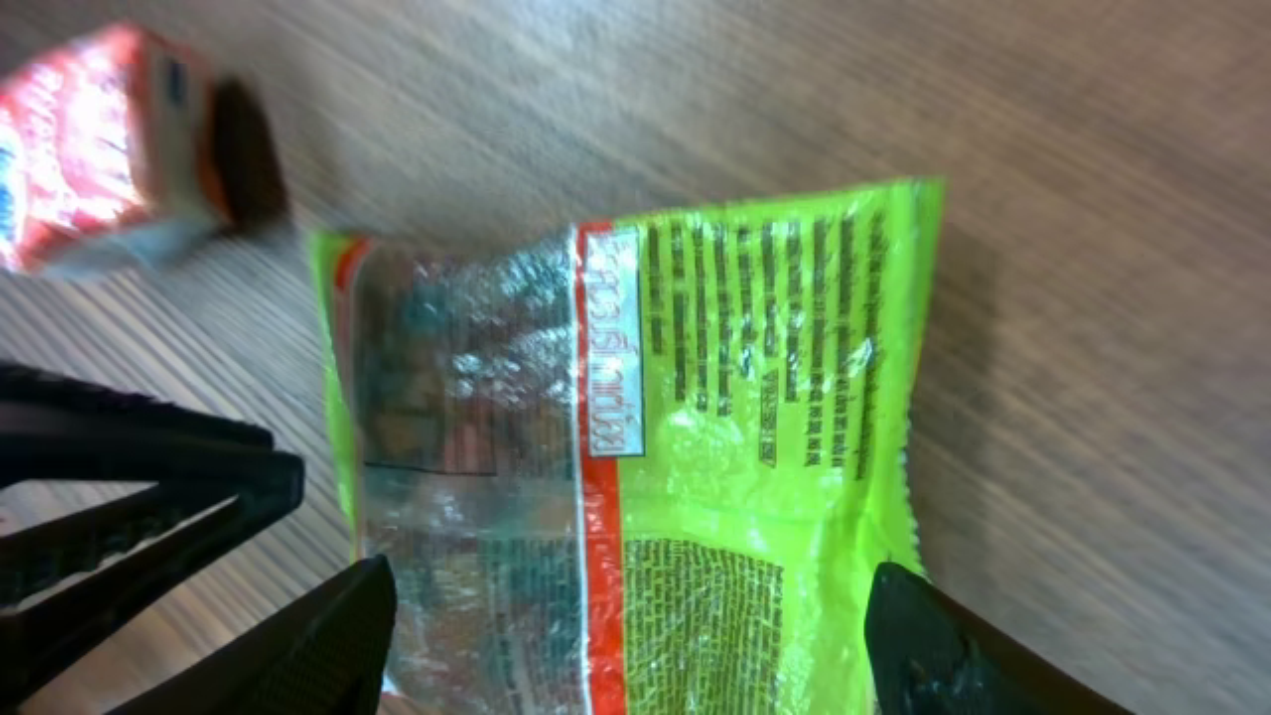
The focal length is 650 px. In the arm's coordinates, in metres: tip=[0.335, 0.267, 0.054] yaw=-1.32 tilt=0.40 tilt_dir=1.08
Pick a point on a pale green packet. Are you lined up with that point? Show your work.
Pale green packet: pixel (620, 396)
Where the gripper would land: (696, 482)
Gap right in the image ≈ -0.017 m
Gap up in the image ≈ 0.018 m
Image right, in the arm's axes = (cos(yaw), sin(yaw)) = (cos(-1.32), sin(-1.32)) = (0.248, -0.969)
Image up, in the arm's axes = (-sin(yaw), cos(yaw)) = (0.969, 0.248)
Move = gap right × image right + gap up × image up = -0.017 × (0.248, -0.969) + 0.018 × (0.969, 0.248) = (0.013, 0.021) m
Goal = tip + move = (0.335, 0.267) + (0.013, 0.021) = (0.348, 0.288) m
Length of the move = √(0.013² + 0.021²) = 0.025 m
Lined up (within 0.02 m)? 0.025 ≥ 0.02, so no
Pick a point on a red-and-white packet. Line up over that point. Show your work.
Red-and-white packet: pixel (112, 199)
Where the gripper would land: (696, 482)
Gap right in the image ≈ -0.153 m
Gap up in the image ≈ 0.063 m
Image right, in the arm's axes = (cos(yaw), sin(yaw)) = (cos(-1.32), sin(-1.32)) = (0.248, -0.969)
Image up, in the arm's axes = (-sin(yaw), cos(yaw)) = (0.969, 0.248)
Move = gap right × image right + gap up × image up = -0.153 × (0.248, -0.969) + 0.063 × (0.969, 0.248) = (0.023, 0.164) m
Goal = tip + move = (0.335, 0.267) + (0.023, 0.164) = (0.358, 0.431) m
Length of the move = √(0.023² + 0.164²) = 0.166 m
Lined up before the move (within 0.02 m)? 0.166 ≥ 0.02, so no
